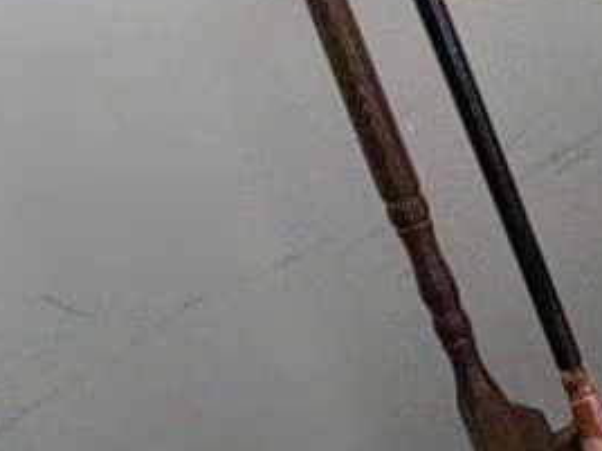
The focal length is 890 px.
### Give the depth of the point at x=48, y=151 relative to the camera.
0.39 m

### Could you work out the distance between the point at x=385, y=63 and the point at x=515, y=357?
0.17 m

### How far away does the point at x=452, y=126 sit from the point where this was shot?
0.43 m

